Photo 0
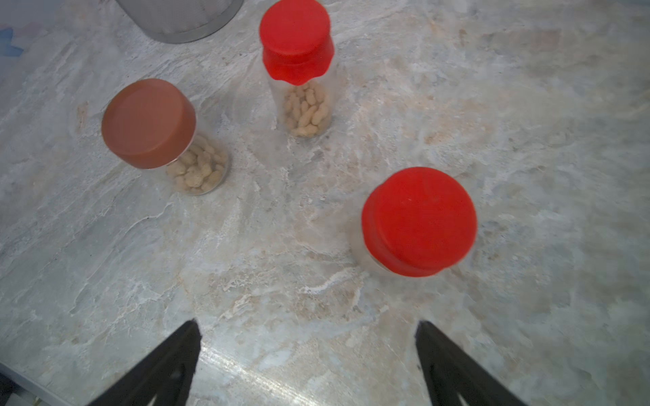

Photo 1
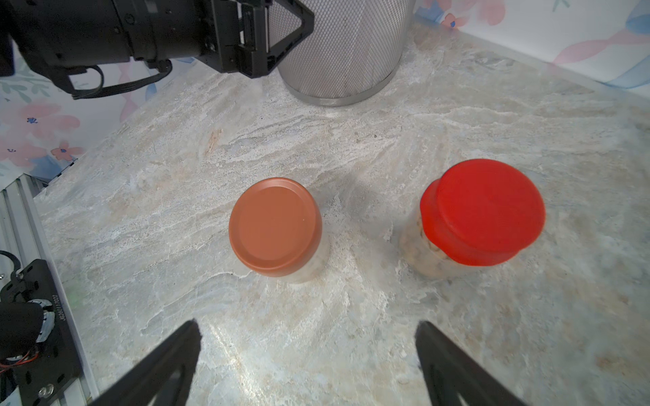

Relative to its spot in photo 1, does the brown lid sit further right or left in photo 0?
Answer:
left
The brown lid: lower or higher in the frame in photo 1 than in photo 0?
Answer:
lower
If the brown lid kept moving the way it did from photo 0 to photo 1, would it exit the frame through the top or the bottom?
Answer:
the bottom
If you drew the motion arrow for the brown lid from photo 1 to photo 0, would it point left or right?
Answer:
left
